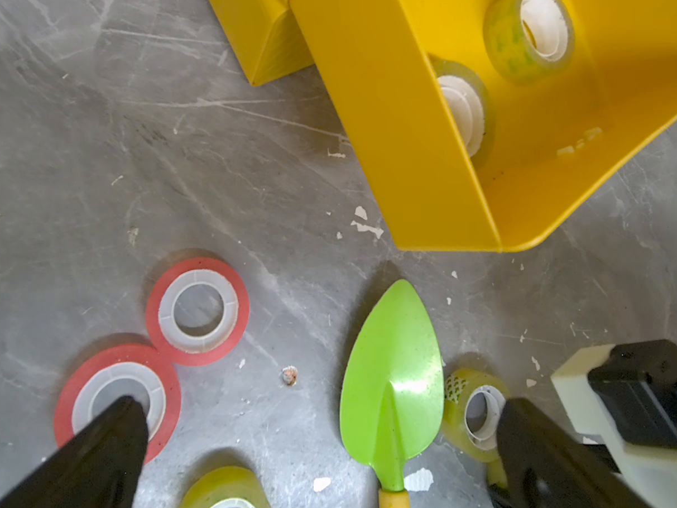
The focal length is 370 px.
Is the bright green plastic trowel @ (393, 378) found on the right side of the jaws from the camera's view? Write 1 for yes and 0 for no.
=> 1
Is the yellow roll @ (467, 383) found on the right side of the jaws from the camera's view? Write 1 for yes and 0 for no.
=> 1
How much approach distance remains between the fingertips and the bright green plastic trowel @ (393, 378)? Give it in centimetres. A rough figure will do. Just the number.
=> 10
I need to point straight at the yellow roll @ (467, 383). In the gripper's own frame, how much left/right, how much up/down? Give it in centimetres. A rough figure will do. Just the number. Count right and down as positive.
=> (10, 11)
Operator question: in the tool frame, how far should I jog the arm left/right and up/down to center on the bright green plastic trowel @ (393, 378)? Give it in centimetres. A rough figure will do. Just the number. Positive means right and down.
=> (5, 11)
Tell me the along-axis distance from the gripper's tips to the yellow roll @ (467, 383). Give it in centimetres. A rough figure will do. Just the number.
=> 10
